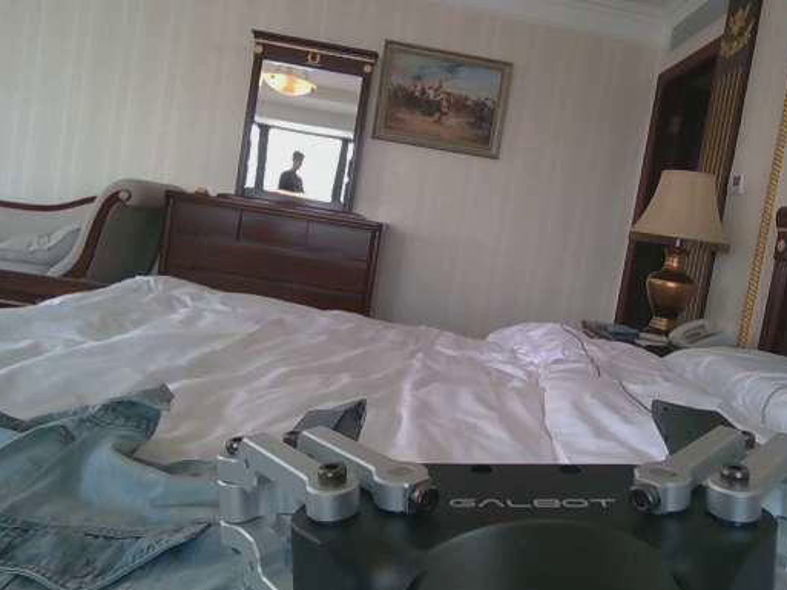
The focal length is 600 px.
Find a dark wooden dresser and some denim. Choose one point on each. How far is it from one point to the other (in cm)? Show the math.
Dark wooden dresser: pixel (293, 253), depth ~ 325.5 cm
Denim: pixel (109, 544), depth ~ 50.7 cm
Difference in the image plane ~ 78.3 cm
Depth difference = 325.5 - 50.7 = 274.8 cm
Total distance = sqrt(difference in the image plane**2 + depth difference**2) = sqrt(78.3**2 + 274.8**2) = 285.7 cm
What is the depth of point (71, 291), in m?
1.73
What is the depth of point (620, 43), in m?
3.81
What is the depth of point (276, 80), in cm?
358.5
